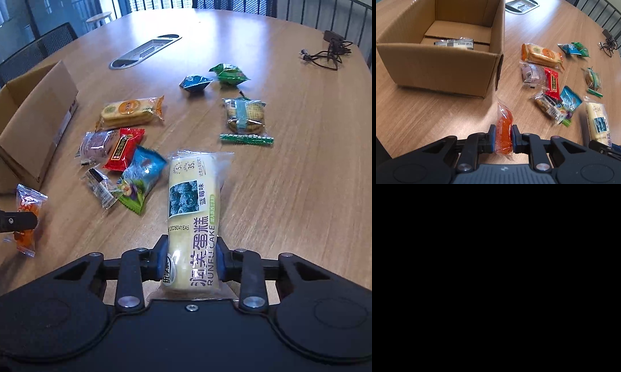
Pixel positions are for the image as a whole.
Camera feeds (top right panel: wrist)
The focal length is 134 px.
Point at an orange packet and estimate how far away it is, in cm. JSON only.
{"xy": [504, 130], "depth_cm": 14.6}
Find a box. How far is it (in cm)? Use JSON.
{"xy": [438, 65], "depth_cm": 13.2}
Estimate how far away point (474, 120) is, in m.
0.191
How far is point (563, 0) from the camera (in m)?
0.716
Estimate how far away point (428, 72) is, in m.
0.142
